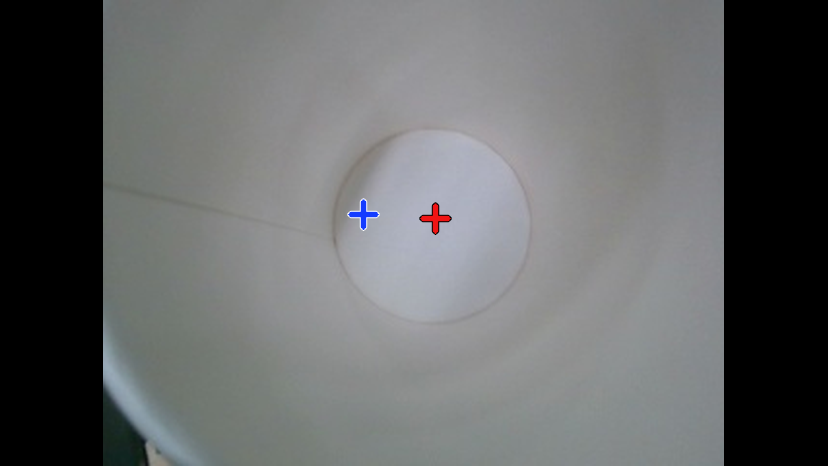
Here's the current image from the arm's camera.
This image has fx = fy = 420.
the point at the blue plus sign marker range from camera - 0.120 metres
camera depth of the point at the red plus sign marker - 0.132 metres
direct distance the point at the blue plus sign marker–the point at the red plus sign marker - 0.024 metres
